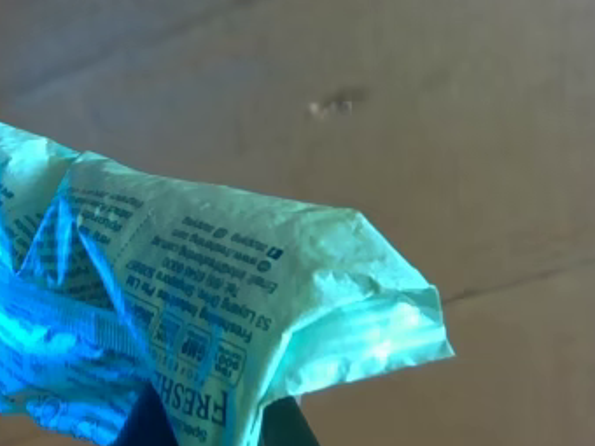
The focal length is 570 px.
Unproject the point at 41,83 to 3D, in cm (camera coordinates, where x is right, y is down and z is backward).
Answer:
(-9.3, -5.1, -19.4)

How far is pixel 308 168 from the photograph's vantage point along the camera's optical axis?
0.215 metres

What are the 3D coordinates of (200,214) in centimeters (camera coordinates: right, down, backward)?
(-1.5, -0.1, -8.7)

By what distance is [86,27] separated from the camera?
0.187 meters

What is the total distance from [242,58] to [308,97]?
0.027 metres

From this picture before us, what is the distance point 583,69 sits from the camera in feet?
0.670

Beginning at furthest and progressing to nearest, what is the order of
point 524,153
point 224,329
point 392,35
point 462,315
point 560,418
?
point 560,418, point 462,315, point 524,153, point 392,35, point 224,329

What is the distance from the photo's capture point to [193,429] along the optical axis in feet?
0.228

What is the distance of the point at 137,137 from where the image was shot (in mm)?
206

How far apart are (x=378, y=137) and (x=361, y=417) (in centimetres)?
13.5

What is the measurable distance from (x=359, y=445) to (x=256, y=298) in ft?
0.741

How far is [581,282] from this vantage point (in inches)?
9.57

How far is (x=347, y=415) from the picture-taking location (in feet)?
0.886

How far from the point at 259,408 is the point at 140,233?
3.3 centimetres

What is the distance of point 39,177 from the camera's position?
10.6cm

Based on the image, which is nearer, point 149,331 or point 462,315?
point 149,331

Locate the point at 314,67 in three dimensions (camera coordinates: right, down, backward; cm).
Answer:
(0.5, -5.5, -19.8)

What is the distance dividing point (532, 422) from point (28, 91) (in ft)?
0.853

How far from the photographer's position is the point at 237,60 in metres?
0.196

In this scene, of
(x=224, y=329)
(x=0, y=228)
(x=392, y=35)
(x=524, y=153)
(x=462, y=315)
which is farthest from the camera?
(x=462, y=315)

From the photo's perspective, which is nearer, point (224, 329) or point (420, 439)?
point (224, 329)

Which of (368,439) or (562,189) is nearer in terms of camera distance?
(562,189)

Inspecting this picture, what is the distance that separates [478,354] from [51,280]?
0.678ft
